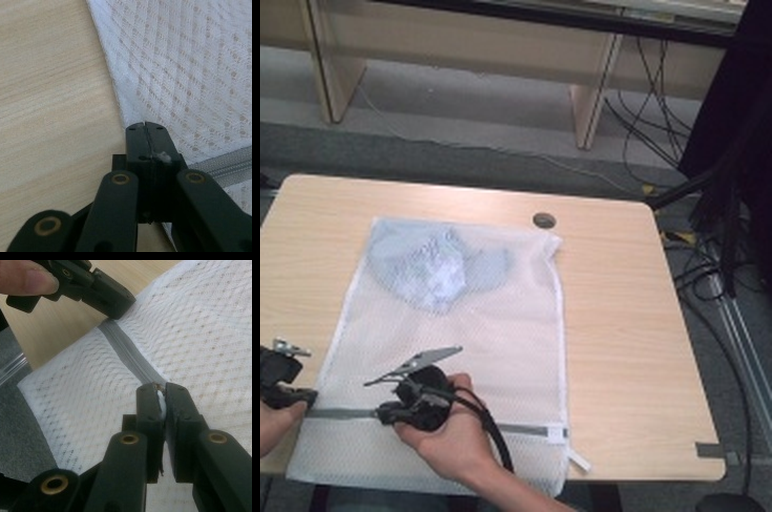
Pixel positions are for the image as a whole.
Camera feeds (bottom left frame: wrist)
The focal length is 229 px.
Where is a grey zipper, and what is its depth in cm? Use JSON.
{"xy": [129, 355], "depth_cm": 18.2}
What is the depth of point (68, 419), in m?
0.173
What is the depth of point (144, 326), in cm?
19.1
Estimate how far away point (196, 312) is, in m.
0.179
